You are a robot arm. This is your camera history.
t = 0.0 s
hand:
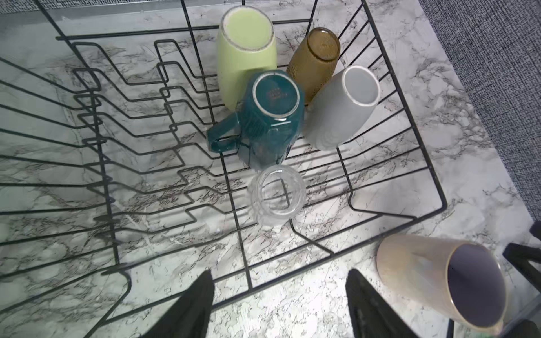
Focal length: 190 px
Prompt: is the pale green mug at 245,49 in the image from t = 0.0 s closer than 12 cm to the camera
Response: Nope.

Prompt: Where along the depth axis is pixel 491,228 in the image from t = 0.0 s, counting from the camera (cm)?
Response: The range from the camera to pixel 491,228 in the image from t = 0.0 s is 37.9 cm.

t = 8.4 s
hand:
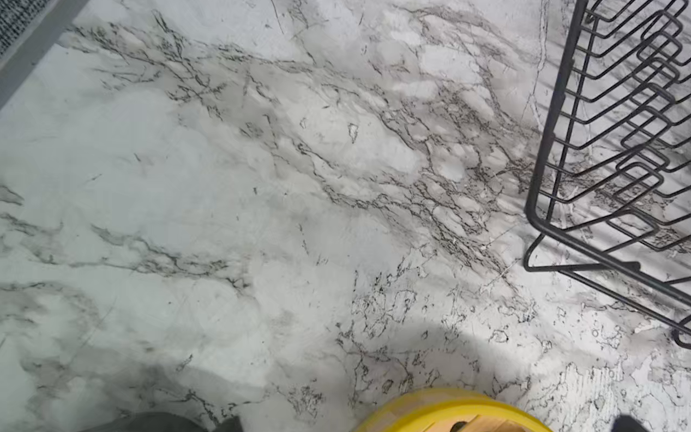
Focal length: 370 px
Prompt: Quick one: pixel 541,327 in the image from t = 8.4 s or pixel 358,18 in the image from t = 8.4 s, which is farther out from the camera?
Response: Of the two, pixel 358,18 in the image from t = 8.4 s and pixel 541,327 in the image from t = 8.4 s, the farther is pixel 358,18 in the image from t = 8.4 s.

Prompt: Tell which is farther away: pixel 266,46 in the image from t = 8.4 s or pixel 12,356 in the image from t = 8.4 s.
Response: Of pixel 266,46 in the image from t = 8.4 s and pixel 12,356 in the image from t = 8.4 s, the camera is farther from pixel 266,46 in the image from t = 8.4 s.

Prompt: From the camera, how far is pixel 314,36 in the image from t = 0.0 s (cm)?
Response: The range from the camera to pixel 314,36 in the image from t = 0.0 s is 25.3 cm.

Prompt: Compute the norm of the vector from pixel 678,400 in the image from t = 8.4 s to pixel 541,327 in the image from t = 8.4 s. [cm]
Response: Measured in 3D, the distance from pixel 678,400 in the image from t = 8.4 s to pixel 541,327 in the image from t = 8.4 s is 13.0 cm.

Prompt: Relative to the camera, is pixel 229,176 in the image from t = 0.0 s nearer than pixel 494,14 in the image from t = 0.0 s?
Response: Yep.

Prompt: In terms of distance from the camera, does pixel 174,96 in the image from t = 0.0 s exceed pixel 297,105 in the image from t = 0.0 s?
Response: Yep.

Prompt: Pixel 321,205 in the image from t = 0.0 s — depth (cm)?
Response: Pixel 321,205 in the image from t = 0.0 s has a depth from the camera of 31.8 cm.

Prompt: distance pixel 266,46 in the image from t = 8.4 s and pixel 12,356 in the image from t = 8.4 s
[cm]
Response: The estimated distance from pixel 12,356 in the image from t = 8.4 s to pixel 266,46 in the image from t = 8.4 s is 24.5 cm.

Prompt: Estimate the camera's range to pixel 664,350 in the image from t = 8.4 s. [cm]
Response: The distance between the camera and pixel 664,350 in the image from t = 8.4 s comes out to 25.3 cm.

